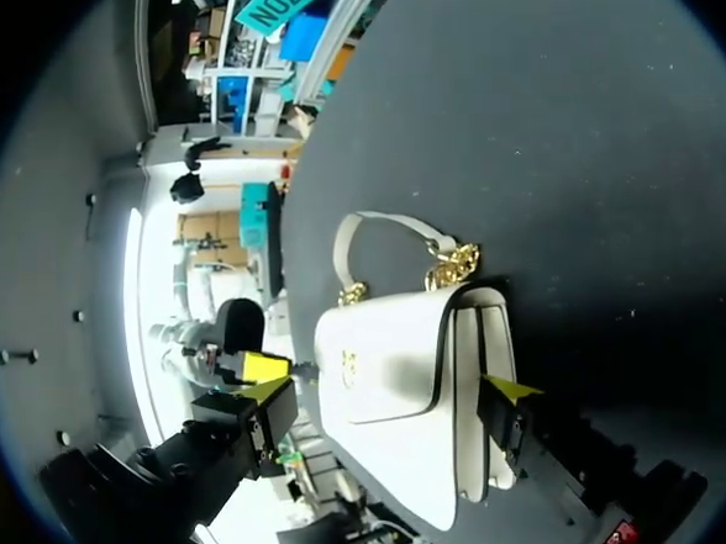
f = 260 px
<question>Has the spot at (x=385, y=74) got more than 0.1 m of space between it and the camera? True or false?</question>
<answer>True.</answer>
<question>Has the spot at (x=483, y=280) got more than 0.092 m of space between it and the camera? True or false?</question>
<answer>True.</answer>
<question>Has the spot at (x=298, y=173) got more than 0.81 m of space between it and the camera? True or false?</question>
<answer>False.</answer>
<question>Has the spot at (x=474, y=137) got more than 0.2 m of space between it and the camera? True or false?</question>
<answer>False.</answer>
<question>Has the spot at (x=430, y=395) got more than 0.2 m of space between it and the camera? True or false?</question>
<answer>False.</answer>
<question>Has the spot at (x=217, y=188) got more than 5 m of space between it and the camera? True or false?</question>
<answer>False.</answer>
